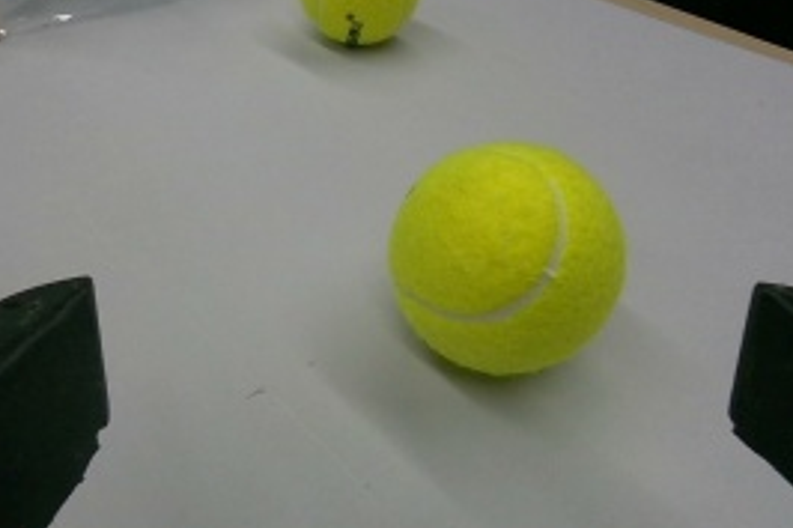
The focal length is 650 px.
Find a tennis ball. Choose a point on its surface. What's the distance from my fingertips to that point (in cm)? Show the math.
Where the fingertips would meet: at (413, 299), depth ~ 11.2 cm
Tennis ball: at (505, 234), depth ~ 15.7 cm
Ahead = object depth - fingertip depth = 15.7 - 11.2 = 4.5 cm
Right of the fingertips ~ 2.6 cm
Down from the fingertips ~ -1.3 cm
Distance = sqrt(ahead**2 + right**2 + down**2) = sqrt(4.5**2 + 2.6**2 + (-1.3)**2) = 5.4 cm
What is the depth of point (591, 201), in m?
0.165
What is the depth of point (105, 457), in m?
0.169
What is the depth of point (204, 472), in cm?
16.9
